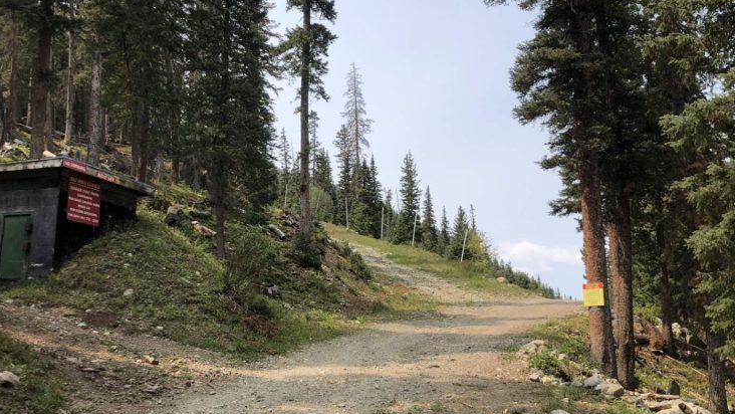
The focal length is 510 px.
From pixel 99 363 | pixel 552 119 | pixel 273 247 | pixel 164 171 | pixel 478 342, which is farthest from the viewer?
pixel 164 171

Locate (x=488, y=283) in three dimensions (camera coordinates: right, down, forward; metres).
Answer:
(8.69, 5.56, 36.31)

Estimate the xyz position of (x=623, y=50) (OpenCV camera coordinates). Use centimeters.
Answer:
(657, -400, 1319)

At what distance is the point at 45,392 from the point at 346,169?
72401 mm

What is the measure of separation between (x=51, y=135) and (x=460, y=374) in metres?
32.0

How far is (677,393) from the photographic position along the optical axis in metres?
13.1

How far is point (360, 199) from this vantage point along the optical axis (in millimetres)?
73882

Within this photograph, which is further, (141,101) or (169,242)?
(141,101)

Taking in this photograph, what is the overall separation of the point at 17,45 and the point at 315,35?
1876 cm

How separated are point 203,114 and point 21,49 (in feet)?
58.0

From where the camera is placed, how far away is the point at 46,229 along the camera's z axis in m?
15.2

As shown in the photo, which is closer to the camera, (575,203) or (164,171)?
(575,203)

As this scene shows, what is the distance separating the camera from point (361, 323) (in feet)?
62.6

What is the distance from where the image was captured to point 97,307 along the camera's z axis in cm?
1324

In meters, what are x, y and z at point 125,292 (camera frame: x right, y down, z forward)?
(-6.87, 2.45, 14.25)

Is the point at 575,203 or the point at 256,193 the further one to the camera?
the point at 256,193

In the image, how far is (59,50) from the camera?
3837 cm

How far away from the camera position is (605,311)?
487 inches

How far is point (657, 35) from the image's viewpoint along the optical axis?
406 inches

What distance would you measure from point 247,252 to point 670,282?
13.7 metres

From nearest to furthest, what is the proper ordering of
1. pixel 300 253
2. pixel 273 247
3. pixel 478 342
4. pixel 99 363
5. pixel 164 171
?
pixel 99 363 < pixel 478 342 < pixel 273 247 < pixel 300 253 < pixel 164 171

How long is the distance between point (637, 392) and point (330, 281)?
1389cm

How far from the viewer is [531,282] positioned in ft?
131
